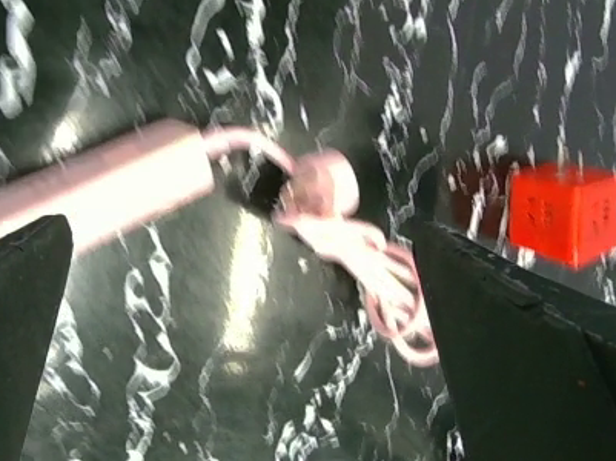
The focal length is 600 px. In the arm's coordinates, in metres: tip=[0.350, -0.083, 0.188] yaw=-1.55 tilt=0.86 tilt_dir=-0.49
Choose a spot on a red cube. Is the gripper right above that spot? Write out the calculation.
Red cube: pixel (564, 208)
Spot straight below the gripper: (70, 145)
Offset right in the picture ≈ 0.340 m
Offset up in the picture ≈ -0.058 m
Picture right, in the arm's axes = (cos(yaw), sin(yaw)) = (cos(-1.55), sin(-1.55)) = (0.021, -1.000)
Picture up, in the arm's axes = (-sin(yaw), cos(yaw)) = (1.000, 0.021)
Move = offset right * picture right + offset up * picture up = 0.340 * (0.021, -1.000) + (-0.058) * (1.000, 0.021) = (-0.051, -0.341) m
Goal = tip + move = (0.350, -0.083) + (-0.051, -0.341) = (0.299, -0.424) m
Distance to move = sqrt((-0.051)^2 + (-0.341)^2) = 0.345 m
Lined up (within 0.02 m)? 0.345 >= 0.02, so no
